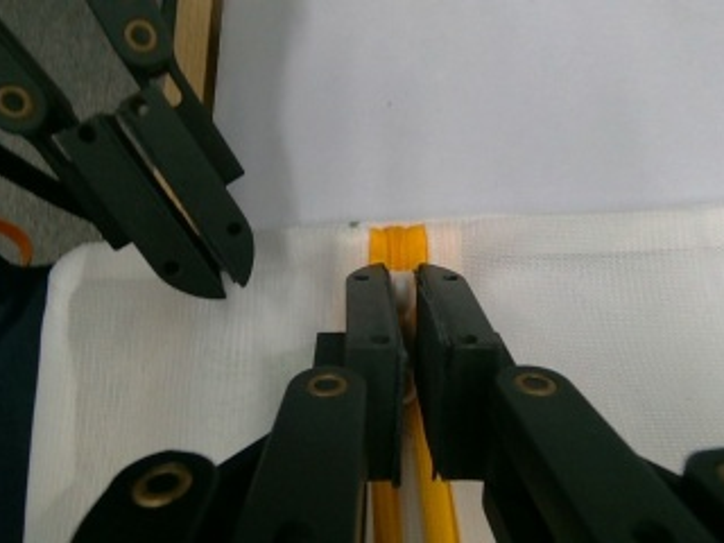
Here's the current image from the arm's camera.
Question: depth of the zipper at pixel 397,243
Give it in cm. No need to be exact.
Answer: 11cm

Question: What's the camera's distance to the spot at pixel 290,335 in cm? No need to be exact.
Answer: 10cm

Question: In this picture, how far from the camera is the spot at pixel 347,28 in cm? No need to be exact.
Answer: 14cm

Question: Judging by depth only, is the spot at pixel 709,30 nearer to the viewer than the spot at pixel 675,421?
Answer: nope

Question: How far does the spot at pixel 50,295 lie from the point of view of this shot in cm? No need to be exact.
Answer: 11cm

